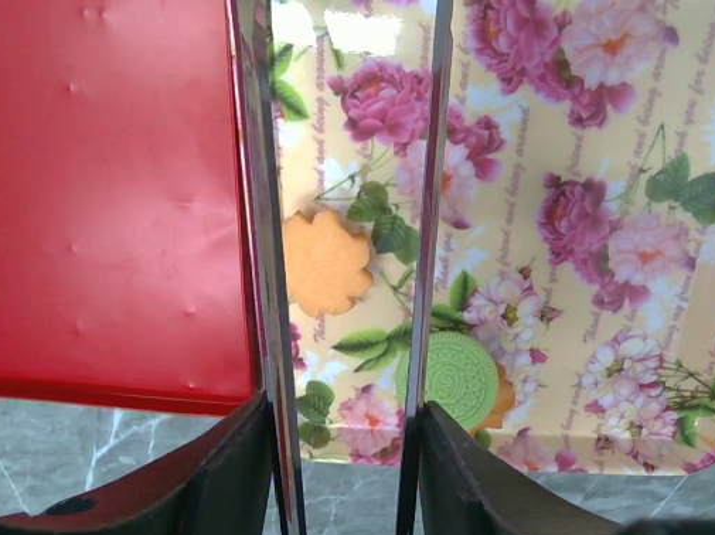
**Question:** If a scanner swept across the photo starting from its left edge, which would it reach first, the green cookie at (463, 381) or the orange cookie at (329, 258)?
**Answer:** The orange cookie.

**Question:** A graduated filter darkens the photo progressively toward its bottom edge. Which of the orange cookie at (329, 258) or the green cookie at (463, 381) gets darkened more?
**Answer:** The green cookie.

